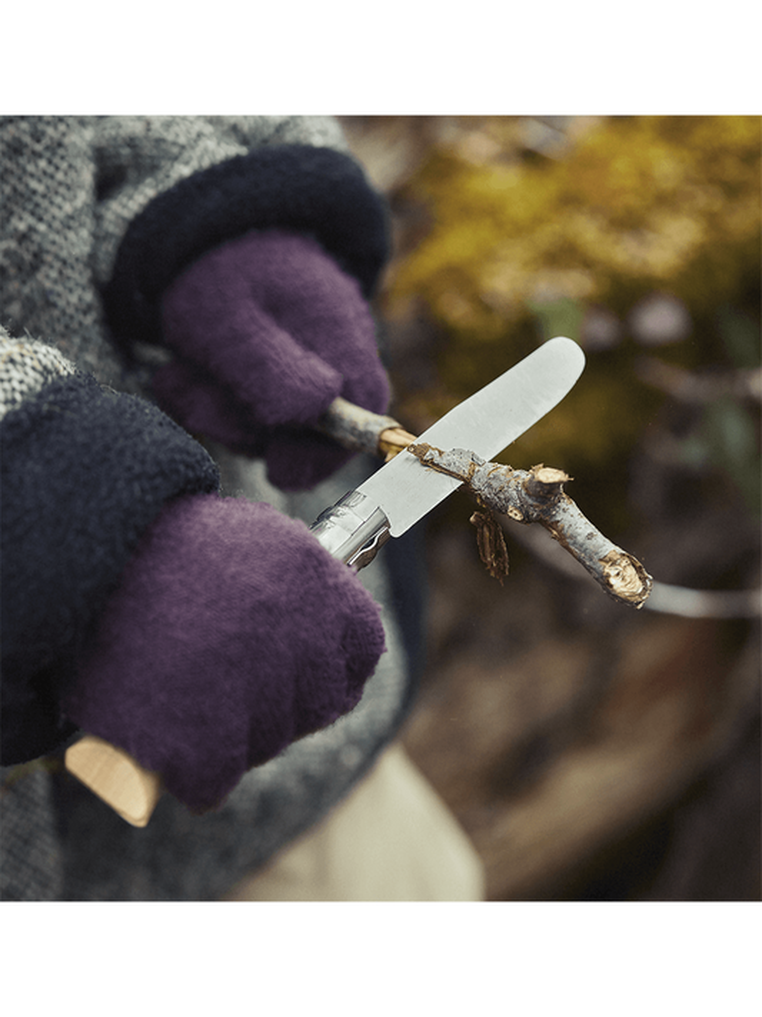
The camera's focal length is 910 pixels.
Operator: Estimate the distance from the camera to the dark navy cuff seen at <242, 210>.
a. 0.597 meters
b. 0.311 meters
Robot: b
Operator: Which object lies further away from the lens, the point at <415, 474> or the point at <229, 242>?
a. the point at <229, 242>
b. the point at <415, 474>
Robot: a
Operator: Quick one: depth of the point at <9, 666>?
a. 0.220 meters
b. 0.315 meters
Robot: a
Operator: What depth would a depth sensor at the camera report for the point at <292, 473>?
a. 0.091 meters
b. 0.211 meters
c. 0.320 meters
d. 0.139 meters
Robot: c
